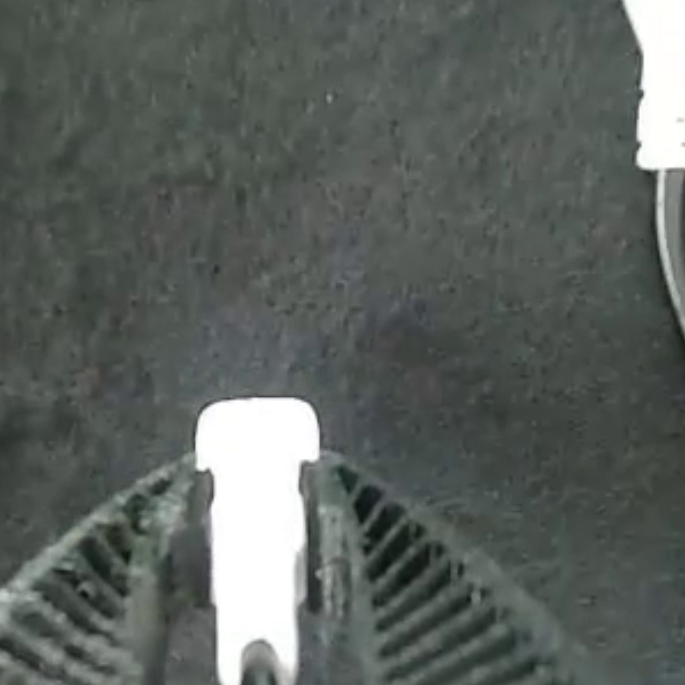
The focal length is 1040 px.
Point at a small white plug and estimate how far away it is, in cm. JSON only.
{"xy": [256, 442], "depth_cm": 12.9}
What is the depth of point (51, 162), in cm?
15.7
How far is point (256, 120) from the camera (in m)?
0.155
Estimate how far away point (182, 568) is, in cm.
11.4
